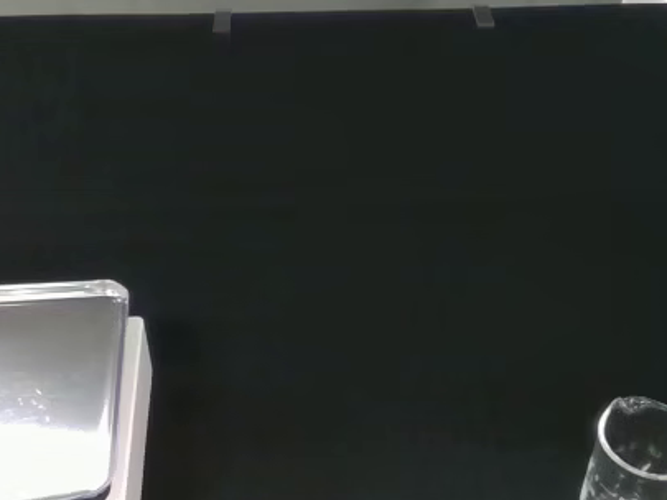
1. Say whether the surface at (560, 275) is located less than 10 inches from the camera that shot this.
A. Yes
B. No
B
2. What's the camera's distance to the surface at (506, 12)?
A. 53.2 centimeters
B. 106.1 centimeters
B
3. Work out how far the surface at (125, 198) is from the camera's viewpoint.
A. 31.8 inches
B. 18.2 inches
A
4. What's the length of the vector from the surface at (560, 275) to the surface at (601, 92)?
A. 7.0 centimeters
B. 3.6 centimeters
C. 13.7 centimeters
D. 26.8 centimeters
D
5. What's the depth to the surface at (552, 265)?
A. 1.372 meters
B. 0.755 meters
B
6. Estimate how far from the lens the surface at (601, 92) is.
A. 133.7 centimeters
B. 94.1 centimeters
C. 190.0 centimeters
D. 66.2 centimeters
B
